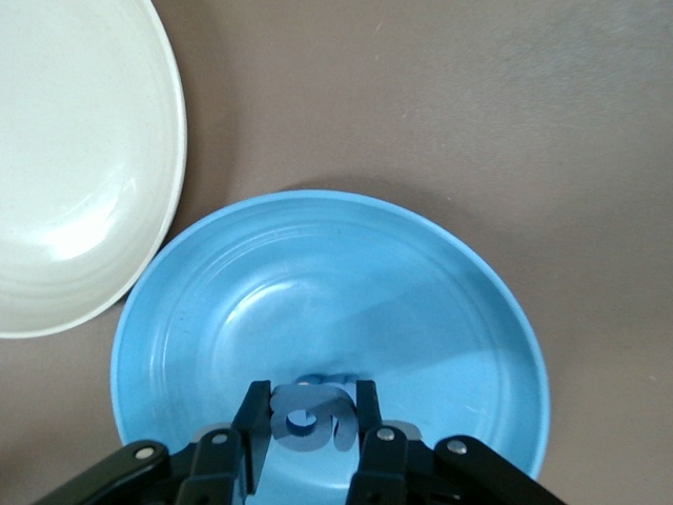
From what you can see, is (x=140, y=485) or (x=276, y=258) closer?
(x=140, y=485)

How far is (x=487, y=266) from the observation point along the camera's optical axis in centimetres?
16.1

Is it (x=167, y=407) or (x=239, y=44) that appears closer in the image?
(x=239, y=44)

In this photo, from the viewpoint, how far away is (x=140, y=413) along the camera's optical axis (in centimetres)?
20.3

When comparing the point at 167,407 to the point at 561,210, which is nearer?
the point at 561,210

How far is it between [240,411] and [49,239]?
155 millimetres

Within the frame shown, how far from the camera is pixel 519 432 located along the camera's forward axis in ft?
0.594

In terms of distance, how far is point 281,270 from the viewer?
0.644ft

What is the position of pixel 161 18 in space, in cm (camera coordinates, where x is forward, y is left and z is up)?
(18.6, 8.2, 10.9)

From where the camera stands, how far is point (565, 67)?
0.554 feet

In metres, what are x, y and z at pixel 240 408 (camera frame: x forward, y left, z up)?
(0.136, 0.033, -0.052)

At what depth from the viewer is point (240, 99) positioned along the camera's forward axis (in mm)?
189

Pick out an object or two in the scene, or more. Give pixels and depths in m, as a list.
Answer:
- blue letter [308, 417]: 0.149 m

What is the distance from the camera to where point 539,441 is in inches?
6.74

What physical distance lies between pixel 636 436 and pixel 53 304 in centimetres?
29.6

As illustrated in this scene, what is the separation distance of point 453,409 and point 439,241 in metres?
0.089

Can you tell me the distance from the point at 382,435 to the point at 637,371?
14.8 centimetres

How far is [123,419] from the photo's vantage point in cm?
19.8
